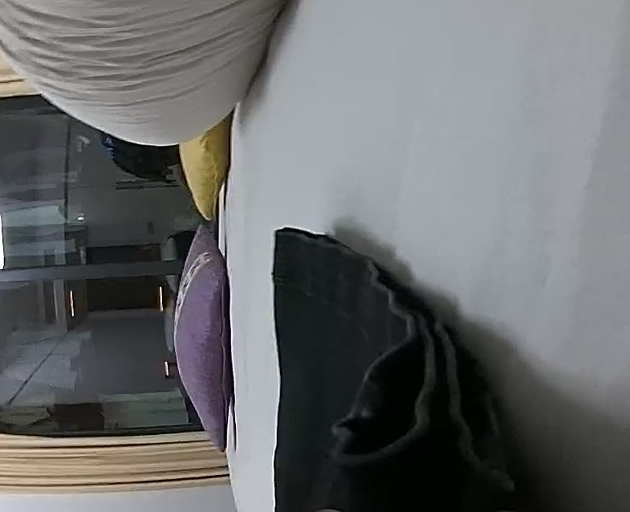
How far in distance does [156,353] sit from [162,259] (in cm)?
68.1

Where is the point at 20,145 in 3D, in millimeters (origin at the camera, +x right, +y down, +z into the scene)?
(-1817, -684, 2597)

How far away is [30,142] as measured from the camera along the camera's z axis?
261.6 cm

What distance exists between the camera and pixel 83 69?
374 millimetres

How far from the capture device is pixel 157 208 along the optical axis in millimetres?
2914

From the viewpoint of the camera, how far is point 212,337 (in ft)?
3.046

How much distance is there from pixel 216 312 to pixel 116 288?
236.6 cm

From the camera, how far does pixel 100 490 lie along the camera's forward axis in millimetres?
2322

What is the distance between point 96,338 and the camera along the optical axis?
2.970 metres

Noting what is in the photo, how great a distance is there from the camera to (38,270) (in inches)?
102.25

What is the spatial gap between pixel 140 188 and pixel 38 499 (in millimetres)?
1870

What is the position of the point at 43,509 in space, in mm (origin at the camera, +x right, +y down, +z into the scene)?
(-1521, 1270, 2121)

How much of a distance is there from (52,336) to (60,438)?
0.768 m

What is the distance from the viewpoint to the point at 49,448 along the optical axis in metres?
2.261
